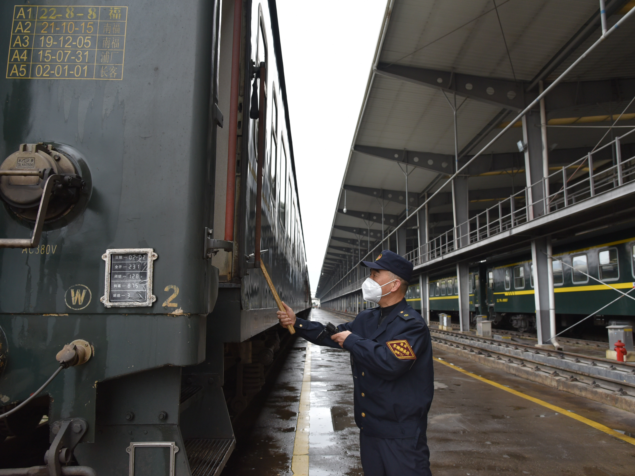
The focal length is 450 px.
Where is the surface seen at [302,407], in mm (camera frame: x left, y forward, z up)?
(206, 6260, -2366)

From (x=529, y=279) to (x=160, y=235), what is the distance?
17174 mm

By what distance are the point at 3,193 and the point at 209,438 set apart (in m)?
1.73

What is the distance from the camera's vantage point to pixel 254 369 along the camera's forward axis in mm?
4893

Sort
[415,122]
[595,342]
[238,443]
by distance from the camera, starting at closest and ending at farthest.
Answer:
[238,443] → [595,342] → [415,122]

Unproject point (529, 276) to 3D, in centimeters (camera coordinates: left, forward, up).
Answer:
(-800, 1663, -144)

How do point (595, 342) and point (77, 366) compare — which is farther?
point (595, 342)

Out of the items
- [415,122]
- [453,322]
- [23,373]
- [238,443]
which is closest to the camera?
[23,373]

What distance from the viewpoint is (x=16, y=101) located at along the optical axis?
2.07m

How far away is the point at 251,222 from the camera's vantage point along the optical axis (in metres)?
3.31

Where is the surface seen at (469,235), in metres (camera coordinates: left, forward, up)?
(-5.91, 17.23, 0.08)

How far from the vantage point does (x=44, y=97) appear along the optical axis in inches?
81.8

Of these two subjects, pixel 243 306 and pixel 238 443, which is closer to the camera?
pixel 243 306

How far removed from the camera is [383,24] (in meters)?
11.6

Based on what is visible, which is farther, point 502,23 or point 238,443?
point 502,23

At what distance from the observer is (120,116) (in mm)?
2075

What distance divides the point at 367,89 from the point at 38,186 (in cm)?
1393

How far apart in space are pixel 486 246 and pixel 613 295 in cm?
380

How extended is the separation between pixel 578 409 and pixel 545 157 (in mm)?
7696

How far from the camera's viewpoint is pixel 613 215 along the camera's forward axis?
9400mm

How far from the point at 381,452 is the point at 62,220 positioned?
193 centimetres

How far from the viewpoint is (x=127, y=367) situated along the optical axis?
1.90 metres

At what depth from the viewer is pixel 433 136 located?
56.4ft
